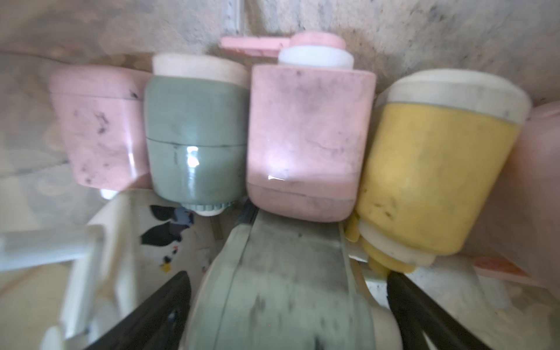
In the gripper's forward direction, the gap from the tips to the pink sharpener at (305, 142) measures 1.4 cm.
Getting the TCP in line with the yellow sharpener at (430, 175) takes 5.5 cm right and 5.4 cm up.
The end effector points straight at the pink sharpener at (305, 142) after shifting 0.9 cm right and 6.2 cm up.
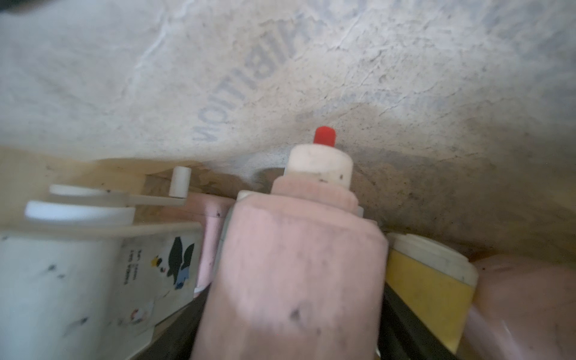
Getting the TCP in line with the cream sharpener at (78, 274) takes 7.8 cm left and 2.6 cm up.
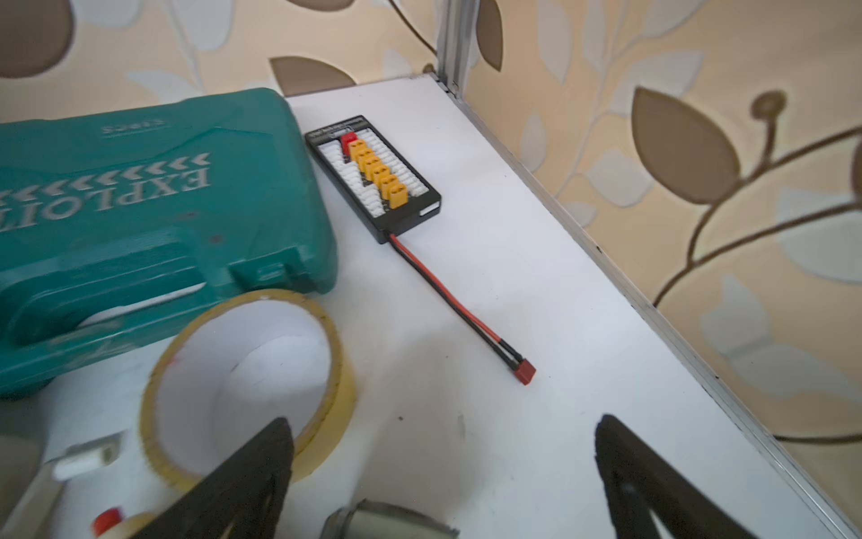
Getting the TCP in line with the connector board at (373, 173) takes 5.6 cm left and 3.6 cm up.
